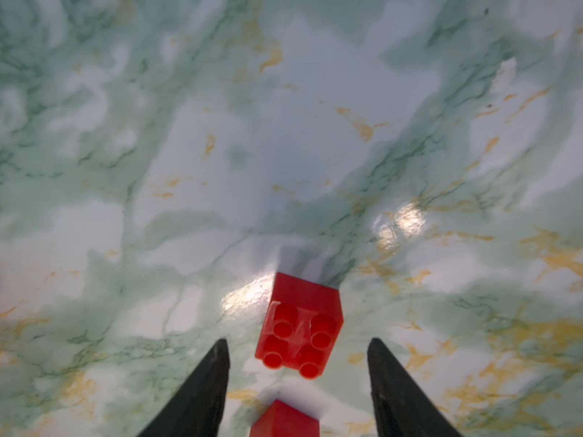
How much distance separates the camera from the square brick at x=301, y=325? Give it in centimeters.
10.2 centimeters

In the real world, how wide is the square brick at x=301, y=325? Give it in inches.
1.2 inches

